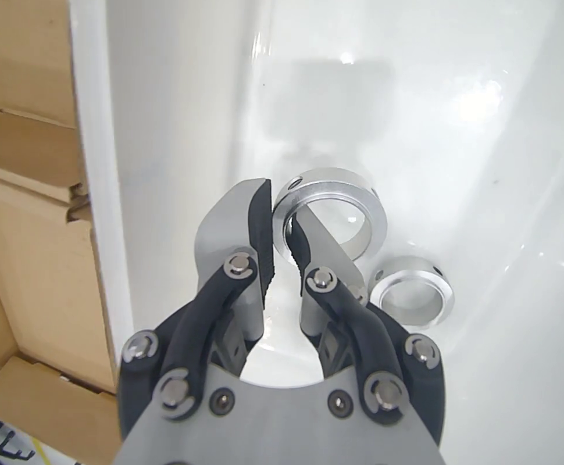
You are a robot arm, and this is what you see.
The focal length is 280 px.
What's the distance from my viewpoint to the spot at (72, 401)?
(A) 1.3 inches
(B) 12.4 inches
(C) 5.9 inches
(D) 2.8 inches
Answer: (B) 12.4 inches
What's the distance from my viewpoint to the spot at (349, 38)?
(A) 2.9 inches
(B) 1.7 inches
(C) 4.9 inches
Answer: (C) 4.9 inches
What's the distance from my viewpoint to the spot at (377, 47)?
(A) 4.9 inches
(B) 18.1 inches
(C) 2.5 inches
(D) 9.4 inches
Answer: (A) 4.9 inches
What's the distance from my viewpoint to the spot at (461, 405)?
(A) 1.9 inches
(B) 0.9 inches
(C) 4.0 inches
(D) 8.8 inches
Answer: (D) 8.8 inches
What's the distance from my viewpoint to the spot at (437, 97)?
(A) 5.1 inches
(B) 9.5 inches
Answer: (A) 5.1 inches
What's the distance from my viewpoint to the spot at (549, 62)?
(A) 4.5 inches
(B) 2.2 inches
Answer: (A) 4.5 inches
